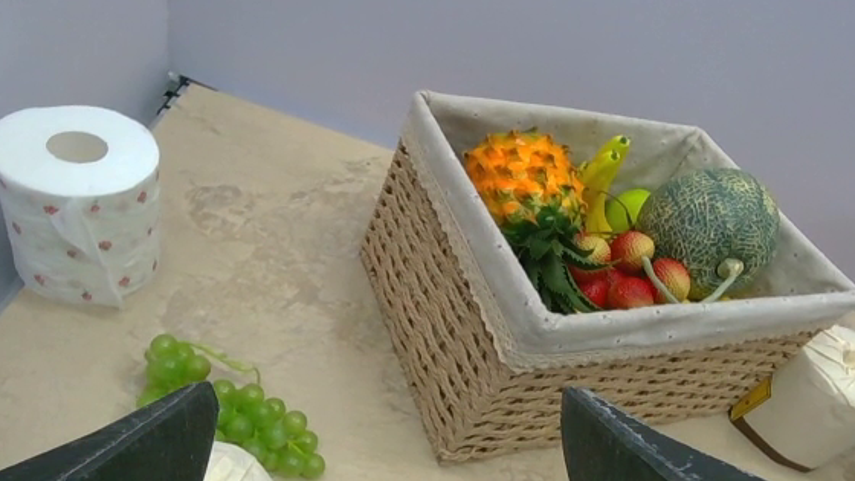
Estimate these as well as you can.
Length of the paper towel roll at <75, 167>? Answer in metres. 0.150 m
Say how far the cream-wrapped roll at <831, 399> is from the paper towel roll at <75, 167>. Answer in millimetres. 649 mm
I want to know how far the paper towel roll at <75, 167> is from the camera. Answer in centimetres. 41.1 cm
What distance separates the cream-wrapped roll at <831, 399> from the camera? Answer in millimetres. 531 mm
